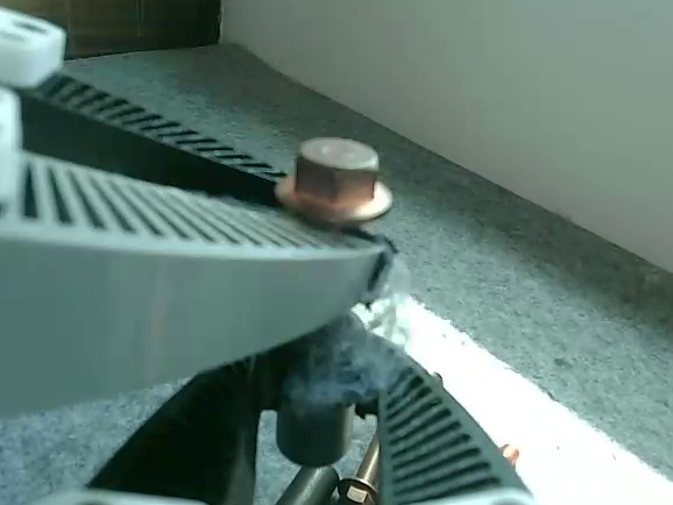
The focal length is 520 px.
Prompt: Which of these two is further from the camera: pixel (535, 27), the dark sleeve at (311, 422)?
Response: Pixel (535, 27) is farther.

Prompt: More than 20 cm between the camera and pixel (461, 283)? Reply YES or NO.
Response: YES

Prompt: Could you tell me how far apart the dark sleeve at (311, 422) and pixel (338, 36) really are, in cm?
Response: About 54.7 cm.

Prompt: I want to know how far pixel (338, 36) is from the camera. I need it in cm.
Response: Roughly 58.6 cm from the viewpoint.

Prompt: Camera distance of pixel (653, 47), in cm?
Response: That's 37.9 cm.

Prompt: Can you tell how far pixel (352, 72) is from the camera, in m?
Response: Somewhere near 0.590 m.

